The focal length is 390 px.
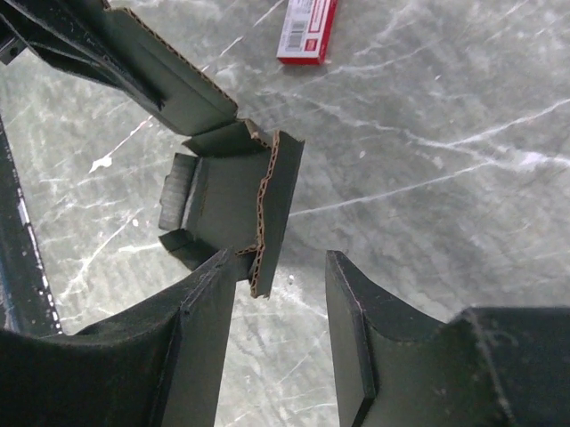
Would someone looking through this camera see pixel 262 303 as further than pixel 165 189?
No

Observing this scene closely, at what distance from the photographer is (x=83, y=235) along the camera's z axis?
0.405 m

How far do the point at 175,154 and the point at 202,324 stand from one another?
295 millimetres

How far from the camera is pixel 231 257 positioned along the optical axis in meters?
0.143

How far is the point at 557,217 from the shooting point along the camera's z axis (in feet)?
0.759

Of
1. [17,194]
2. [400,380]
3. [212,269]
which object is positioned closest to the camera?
[400,380]

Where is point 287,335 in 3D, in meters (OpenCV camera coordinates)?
(0.002, 0.094, 0.296)

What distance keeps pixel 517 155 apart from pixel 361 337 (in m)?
0.229

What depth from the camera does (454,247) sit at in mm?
254

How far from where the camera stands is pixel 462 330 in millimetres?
36

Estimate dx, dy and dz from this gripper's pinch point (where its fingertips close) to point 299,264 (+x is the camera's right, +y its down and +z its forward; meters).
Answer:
(0.013, 0.022, 0.150)

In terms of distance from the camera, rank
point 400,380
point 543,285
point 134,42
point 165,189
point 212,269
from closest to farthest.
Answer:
point 400,380, point 212,269, point 134,42, point 543,285, point 165,189

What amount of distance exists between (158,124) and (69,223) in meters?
0.148

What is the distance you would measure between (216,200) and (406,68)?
173 mm

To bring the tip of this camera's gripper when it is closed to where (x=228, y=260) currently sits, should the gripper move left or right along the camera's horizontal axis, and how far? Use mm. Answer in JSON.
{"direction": "left", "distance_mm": 18}

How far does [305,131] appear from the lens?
1.024 feet

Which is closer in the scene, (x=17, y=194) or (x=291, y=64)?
(x=291, y=64)

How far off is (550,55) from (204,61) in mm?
280

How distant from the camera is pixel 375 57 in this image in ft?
0.966

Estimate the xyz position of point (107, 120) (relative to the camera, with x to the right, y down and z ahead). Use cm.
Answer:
(-18.8, -9.8, 41.2)

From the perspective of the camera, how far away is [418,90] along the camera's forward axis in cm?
27.7

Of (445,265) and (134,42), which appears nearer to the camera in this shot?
(134,42)

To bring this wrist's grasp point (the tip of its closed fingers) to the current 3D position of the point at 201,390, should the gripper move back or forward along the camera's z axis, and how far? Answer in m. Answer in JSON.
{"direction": "back", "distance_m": 0.054}

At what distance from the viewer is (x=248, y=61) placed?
1.128 ft

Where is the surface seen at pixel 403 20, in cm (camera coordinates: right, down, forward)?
(9.0, -14.7, 28.8)

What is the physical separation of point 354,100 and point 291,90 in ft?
0.186

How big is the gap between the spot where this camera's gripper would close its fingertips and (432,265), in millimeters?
150
